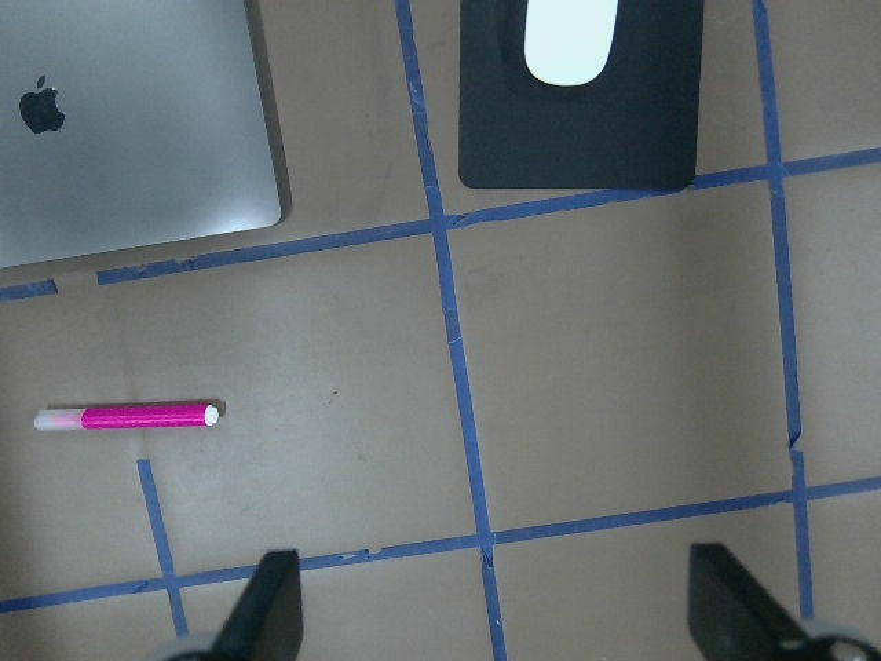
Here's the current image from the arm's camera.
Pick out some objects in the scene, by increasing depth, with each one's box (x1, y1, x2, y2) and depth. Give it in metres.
white computer mouse: [524, 0, 618, 87], 0.426 m
silver laptop: [0, 0, 281, 267], 0.438 m
black mouse pad: [458, 0, 703, 190], 0.442 m
pink marker: [34, 403, 219, 431], 0.464 m

